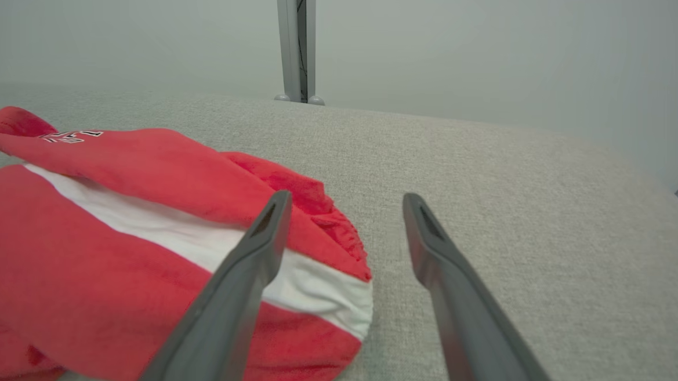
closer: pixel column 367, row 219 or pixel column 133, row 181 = pixel column 133, row 181
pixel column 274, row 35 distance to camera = 57 cm
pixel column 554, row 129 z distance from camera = 62 cm
